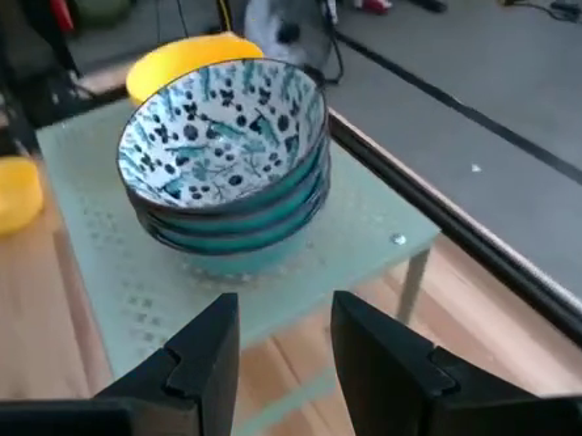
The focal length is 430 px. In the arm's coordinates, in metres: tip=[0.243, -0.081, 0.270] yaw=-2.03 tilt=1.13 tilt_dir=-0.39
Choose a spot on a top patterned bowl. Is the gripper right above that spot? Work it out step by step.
Top patterned bowl: at (219, 136)
Spot straight below the gripper: below the image
Offset right in the image ≈ -0.039 m
Offset up in the image ≈ 0.183 m
Image right, in the arm's axes = (cos(yaw), sin(yaw)) = (cos(-2.03), sin(-2.03)) = (-0.443, -0.896)
Image up, in the arm's axes = (-sin(yaw), cos(yaw)) = (0.896, -0.443)
Move = offset right × image right + offset up × image up = -0.039 × (-0.443, -0.896) + 0.183 × (0.896, -0.443) = (0.181, -0.046) m
Goal = tip + move = (0.243, -0.081) + (0.181, -0.046) = (0.424, -0.127) m
Length of the move = √(0.181² + (-0.046)²) = 0.187 m
Lined up (within 0.02 m)? 0.187 ≥ 0.02, so no
